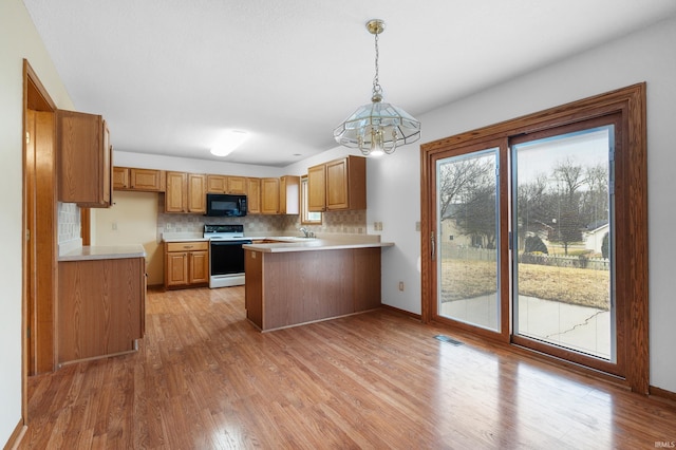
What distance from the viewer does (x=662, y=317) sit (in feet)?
6.86

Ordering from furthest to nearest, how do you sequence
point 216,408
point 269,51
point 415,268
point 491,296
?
point 415,268 → point 491,296 → point 269,51 → point 216,408

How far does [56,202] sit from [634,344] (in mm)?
4241

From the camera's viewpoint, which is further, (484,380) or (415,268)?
(415,268)

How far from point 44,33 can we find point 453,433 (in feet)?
11.4

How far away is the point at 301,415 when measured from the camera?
193cm

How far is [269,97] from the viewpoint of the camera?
3332 millimetres

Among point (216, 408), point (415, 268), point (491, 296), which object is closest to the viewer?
point (216, 408)

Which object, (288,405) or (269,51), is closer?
(288,405)

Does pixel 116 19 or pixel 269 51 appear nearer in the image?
pixel 116 19

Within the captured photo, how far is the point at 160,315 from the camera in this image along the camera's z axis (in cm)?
408

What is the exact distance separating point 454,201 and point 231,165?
4600 millimetres

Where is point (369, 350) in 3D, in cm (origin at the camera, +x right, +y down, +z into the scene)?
(28, 111, 294)

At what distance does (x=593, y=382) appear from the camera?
7.61 ft

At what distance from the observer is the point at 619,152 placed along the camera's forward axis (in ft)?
7.59

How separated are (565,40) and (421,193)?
1843 millimetres

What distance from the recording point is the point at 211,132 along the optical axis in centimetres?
449

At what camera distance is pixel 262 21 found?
208 cm

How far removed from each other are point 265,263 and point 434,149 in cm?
220

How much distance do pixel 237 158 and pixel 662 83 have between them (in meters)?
5.74

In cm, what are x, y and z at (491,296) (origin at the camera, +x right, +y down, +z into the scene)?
(147, 68, 319)

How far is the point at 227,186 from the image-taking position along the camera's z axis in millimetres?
6270

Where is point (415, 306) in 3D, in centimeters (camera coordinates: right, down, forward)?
(91, 95, 388)
